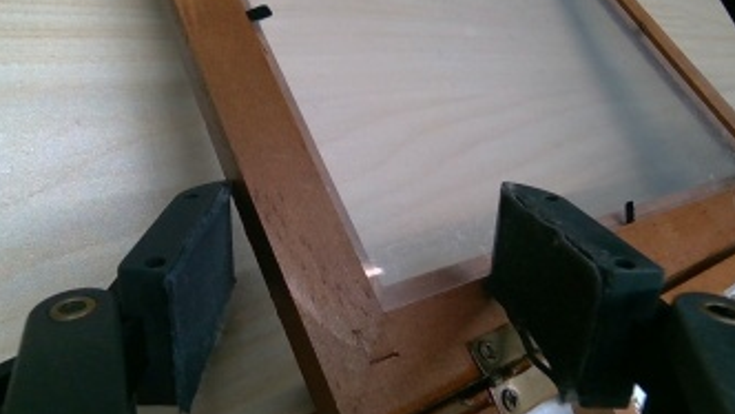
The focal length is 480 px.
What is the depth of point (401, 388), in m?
0.08
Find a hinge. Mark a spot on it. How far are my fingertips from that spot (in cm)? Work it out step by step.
Where the fingertips would meet: pixel (369, 222), depth ≈ 11.2 cm
Hinge: pixel (523, 388), depth ≈ 9.4 cm
Forward = object depth − fingertip depth = 9.4 − 11.2 = -1.8 cm
Right of the fingertips ≈ 2.9 cm
Down from the fingertips ≈ 3.2 cm
Distance = √(forward² + right² + down²) = √((-1.8)² + 2.9² + 3.2²) = 4.7 cm
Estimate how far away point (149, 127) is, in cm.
13.1
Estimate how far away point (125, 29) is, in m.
0.14
